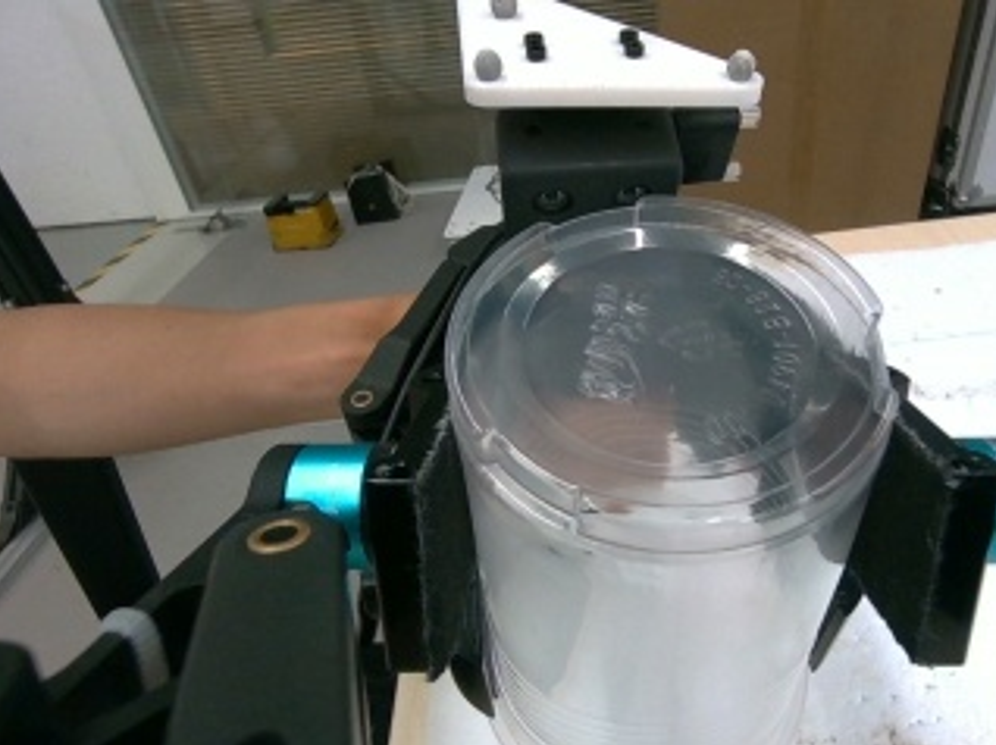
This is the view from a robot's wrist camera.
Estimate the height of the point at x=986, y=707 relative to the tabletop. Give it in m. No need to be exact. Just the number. 0.00
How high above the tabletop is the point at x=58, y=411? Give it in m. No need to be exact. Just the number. 0.08
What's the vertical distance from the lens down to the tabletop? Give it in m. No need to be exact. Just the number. 0.25
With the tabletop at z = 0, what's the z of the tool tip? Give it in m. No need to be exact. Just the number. 0.19
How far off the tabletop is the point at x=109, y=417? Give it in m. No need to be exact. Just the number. 0.08
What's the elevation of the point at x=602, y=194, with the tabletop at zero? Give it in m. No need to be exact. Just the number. 0.20
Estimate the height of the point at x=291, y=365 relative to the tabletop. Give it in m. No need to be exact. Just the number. 0.09
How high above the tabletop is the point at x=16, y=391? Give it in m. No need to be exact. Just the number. 0.10
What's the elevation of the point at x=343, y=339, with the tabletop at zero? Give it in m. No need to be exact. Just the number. 0.10
